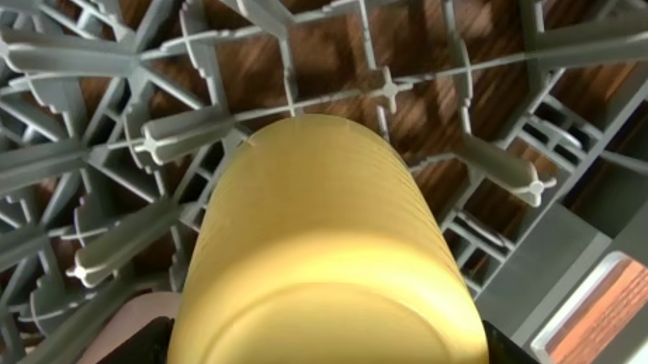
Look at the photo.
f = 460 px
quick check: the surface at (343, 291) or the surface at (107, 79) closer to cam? The surface at (343, 291).
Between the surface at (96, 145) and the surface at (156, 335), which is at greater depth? The surface at (96, 145).
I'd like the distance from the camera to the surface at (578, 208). 21.3 cm.
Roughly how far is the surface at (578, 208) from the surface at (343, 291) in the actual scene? 18.0 cm.
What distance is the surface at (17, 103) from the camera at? 21.9 cm.
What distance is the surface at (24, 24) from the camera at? 20.9 cm.
